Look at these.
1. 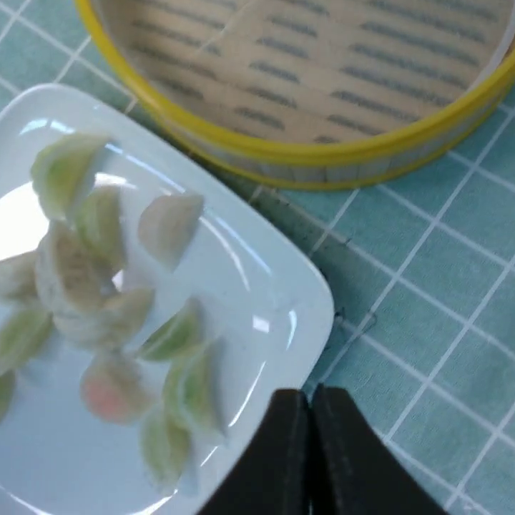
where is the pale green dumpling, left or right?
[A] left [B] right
[A]
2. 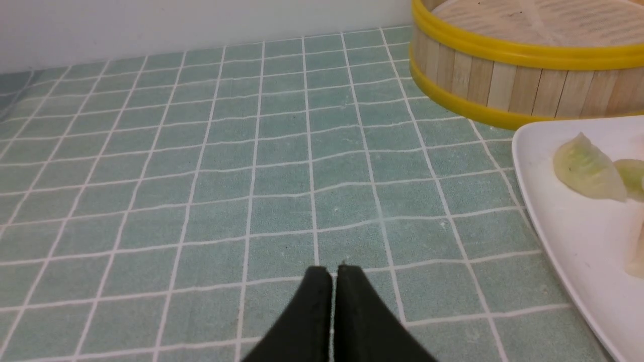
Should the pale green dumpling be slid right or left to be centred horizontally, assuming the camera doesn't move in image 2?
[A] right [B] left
[B]
